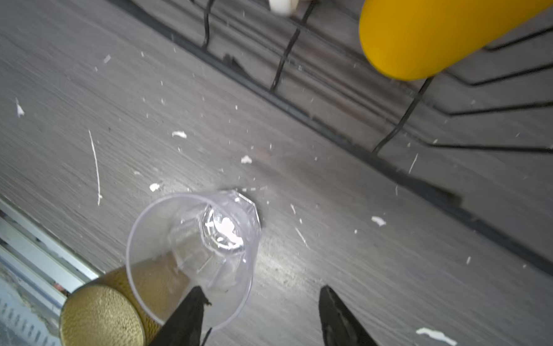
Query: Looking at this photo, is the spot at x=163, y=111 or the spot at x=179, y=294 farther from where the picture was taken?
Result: Farther: the spot at x=163, y=111
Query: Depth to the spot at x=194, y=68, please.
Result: The depth is 20.9 centimeters.
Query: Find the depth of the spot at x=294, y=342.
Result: It's about 21.2 centimeters away.
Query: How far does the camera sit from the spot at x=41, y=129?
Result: The camera is 22.8 centimeters from the spot at x=41, y=129.
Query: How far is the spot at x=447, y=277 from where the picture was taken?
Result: I'd estimate 19.9 centimeters.
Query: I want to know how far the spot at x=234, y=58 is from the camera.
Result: The camera is 20.5 centimeters from the spot at x=234, y=58.
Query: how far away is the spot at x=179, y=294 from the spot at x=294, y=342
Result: That's roughly 13.3 centimeters.
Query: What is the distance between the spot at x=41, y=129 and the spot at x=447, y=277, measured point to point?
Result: Best guess: 45.1 centimeters.
